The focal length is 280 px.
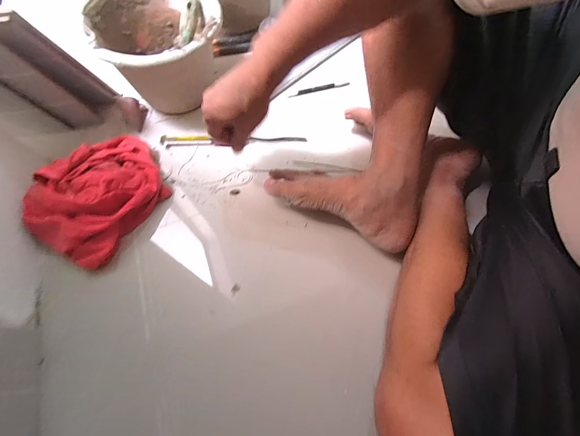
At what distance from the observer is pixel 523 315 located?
0.282 metres

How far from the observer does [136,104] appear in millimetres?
577

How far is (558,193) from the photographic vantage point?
10.85 inches

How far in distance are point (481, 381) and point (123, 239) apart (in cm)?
53.7

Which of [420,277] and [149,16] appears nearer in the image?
[420,277]

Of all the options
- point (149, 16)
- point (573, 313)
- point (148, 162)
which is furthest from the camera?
point (149, 16)

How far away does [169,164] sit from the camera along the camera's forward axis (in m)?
0.553

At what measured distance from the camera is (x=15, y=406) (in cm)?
35.7

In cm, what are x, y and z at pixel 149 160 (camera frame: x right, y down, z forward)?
(-26.0, -10.7, 51.3)

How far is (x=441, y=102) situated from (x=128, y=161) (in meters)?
0.553

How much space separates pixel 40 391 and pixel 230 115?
0.476 metres

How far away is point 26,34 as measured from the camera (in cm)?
40.9

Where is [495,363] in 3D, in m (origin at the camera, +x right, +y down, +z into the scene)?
(0.194, 0.137, 0.262)

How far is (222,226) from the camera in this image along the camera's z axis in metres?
0.492

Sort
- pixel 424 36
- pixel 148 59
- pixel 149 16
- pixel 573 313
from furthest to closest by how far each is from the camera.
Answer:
pixel 149 16, pixel 148 59, pixel 424 36, pixel 573 313

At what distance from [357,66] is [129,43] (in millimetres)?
494

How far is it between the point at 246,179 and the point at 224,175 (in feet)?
0.152

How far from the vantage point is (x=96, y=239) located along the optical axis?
442 mm

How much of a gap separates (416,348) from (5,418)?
0.499 m

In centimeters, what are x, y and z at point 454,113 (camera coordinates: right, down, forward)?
(27.8, -17.6, 47.1)

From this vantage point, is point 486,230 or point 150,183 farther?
point 150,183

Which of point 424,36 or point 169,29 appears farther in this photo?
point 169,29

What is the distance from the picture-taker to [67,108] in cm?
51.2
